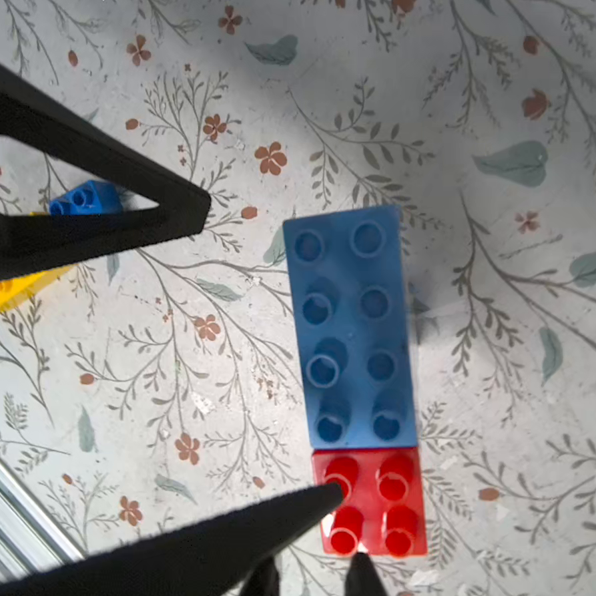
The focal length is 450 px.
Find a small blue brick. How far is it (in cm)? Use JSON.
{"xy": [342, 247], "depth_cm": 12.2}
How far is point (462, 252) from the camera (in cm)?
22.6
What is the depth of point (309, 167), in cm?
23.6
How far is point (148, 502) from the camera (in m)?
0.291
